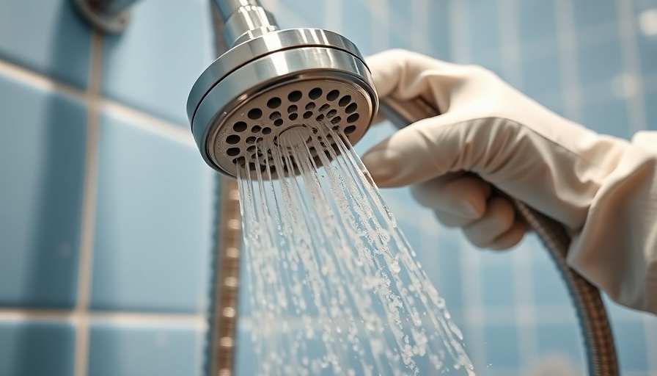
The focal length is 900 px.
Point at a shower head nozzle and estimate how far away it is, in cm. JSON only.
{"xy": [278, 93], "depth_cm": 43.4}
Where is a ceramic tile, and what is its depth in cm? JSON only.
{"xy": [151, 222], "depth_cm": 60.9}
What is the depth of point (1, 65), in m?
0.535
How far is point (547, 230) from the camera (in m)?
0.583
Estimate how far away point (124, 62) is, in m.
0.607
